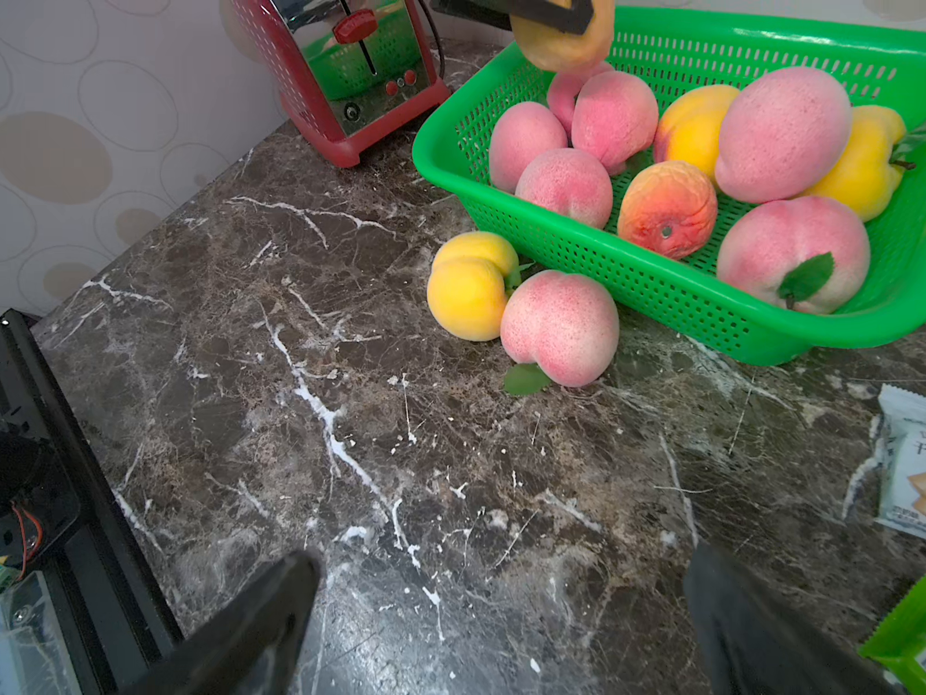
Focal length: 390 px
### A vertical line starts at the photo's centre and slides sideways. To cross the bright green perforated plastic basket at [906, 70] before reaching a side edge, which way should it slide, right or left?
Right

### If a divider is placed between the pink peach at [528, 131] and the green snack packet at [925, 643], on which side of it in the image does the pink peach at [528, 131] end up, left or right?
Left

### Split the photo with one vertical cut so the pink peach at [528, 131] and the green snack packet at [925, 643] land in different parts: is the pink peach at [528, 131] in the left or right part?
Left

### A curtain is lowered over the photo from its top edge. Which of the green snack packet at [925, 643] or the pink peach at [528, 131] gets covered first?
The pink peach

